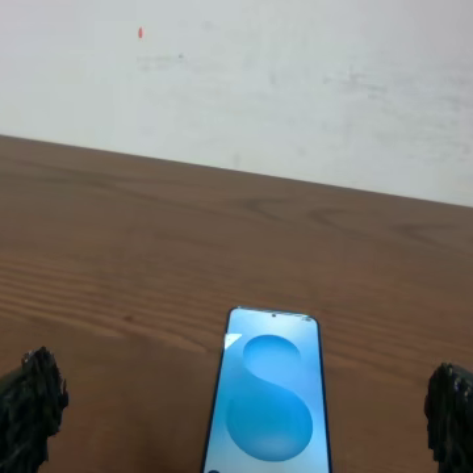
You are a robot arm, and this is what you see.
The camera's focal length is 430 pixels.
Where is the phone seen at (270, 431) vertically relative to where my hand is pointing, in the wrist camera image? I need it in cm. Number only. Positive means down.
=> 15.1
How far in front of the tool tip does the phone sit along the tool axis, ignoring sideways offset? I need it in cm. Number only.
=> 11.2
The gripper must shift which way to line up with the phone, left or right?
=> right
